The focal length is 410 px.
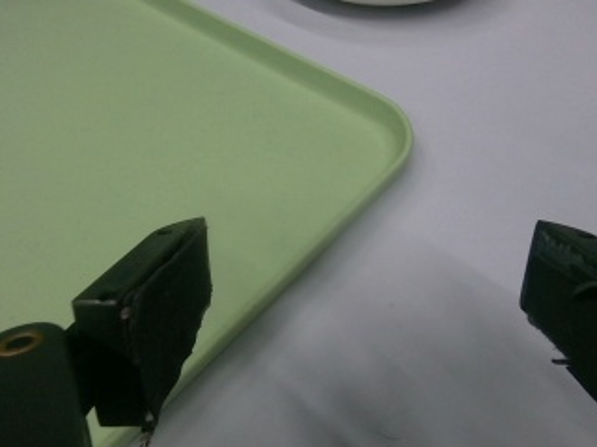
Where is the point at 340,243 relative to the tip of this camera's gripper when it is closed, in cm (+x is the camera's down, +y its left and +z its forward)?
(0.1, -0.1, 5.1)

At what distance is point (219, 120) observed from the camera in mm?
208

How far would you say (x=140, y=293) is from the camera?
6.8 centimetres

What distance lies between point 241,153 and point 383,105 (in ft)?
0.237

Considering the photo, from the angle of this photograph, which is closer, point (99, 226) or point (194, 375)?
point (194, 375)

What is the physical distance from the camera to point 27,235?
0.555 feet

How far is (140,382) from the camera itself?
6.9cm

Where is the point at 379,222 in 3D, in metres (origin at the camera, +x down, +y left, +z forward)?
(0.000, -0.034, 0.168)

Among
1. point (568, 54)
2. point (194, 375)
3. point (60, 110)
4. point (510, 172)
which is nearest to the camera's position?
point (194, 375)

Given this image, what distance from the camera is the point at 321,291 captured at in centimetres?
15.0

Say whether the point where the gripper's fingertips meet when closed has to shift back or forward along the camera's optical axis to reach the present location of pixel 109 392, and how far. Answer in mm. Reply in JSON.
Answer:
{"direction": "back", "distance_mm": 42}

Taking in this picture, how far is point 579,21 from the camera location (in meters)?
0.265

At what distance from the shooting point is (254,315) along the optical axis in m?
0.141

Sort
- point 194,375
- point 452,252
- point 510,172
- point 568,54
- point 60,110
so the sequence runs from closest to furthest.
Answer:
point 194,375, point 452,252, point 510,172, point 60,110, point 568,54

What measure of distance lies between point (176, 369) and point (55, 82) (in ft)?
0.700

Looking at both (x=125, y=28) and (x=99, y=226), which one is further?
(x=125, y=28)

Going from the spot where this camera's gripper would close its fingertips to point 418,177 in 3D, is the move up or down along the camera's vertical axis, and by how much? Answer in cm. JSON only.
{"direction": "up", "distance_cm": 2.7}

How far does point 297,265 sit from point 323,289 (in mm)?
13

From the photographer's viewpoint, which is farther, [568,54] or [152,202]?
[568,54]

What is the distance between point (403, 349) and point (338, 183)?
0.077 meters

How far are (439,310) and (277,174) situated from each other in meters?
0.091

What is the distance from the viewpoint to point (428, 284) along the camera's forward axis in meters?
0.150

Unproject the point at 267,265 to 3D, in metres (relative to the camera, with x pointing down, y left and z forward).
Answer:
(0.016, 0.011, 0.157)

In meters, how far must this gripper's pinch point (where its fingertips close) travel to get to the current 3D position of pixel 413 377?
0.052

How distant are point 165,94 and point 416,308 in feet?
0.560

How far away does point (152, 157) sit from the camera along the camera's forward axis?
7.61 inches

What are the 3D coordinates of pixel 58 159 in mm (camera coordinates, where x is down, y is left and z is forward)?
(-30, 111, 195)
